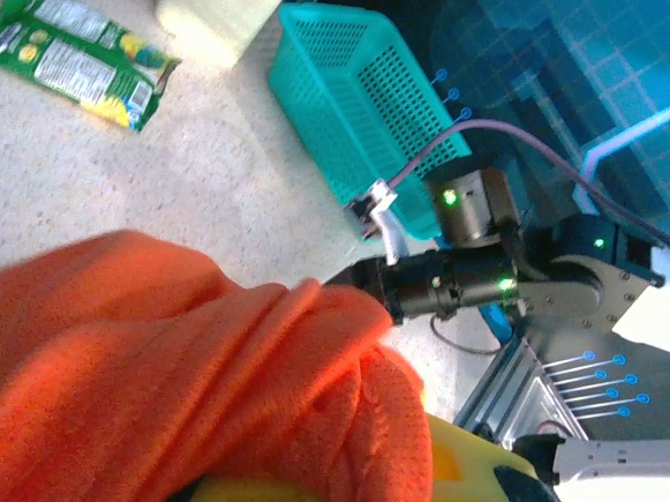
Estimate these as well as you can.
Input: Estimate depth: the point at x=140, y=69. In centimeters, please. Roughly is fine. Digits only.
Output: 49
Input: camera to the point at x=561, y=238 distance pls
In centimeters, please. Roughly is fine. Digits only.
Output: 34
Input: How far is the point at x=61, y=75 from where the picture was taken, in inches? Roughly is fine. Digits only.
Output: 17
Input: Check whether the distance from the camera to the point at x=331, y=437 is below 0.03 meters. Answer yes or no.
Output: No
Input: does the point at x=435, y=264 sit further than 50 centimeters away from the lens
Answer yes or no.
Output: No
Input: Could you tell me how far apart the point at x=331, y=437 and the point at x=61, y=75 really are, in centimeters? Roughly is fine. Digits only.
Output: 50
